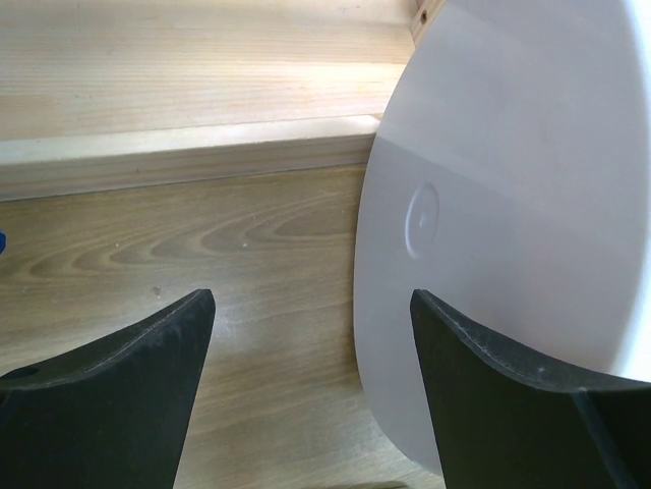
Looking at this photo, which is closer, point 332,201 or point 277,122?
point 277,122

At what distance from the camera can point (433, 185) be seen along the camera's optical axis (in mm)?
193

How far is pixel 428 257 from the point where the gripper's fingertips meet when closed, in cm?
7.1

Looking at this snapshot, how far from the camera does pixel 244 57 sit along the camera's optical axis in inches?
13.58

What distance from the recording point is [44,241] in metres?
0.27

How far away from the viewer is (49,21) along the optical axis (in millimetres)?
309

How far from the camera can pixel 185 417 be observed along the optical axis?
12.3 centimetres

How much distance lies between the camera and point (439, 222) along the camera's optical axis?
184 mm

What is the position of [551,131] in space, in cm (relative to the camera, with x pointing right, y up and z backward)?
(7.0, 3.7, -12.3)

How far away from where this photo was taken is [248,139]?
0.903 ft

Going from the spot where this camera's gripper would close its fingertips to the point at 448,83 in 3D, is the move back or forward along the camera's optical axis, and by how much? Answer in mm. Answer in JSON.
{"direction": "forward", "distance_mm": 42}

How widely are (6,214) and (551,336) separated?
33.2cm

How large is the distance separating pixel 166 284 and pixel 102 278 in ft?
0.14

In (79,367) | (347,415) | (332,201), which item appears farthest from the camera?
(332,201)

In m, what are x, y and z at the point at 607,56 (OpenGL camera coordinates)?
(0.076, 0.052, -0.107)

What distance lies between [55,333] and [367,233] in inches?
8.71

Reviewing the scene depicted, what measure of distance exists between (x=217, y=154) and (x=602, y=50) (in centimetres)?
23.0

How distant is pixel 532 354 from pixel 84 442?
92 millimetres

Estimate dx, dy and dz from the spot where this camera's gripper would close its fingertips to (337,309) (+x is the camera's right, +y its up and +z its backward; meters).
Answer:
(0.013, -0.028, -0.165)

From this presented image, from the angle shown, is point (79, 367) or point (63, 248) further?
point (63, 248)

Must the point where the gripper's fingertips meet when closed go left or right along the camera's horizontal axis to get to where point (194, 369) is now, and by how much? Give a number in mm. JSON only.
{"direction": "left", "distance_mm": 38}

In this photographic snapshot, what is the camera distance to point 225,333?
289 mm

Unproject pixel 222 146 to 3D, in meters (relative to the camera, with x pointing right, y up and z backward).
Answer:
(-0.072, 0.070, -0.270)

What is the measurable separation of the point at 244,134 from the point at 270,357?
16.0cm

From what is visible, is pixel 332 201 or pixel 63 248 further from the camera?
pixel 332 201

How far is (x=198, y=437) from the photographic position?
0.879ft

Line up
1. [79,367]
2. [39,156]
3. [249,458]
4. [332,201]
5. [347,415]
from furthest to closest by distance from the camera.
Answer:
[332,201] > [347,415] > [249,458] > [39,156] > [79,367]
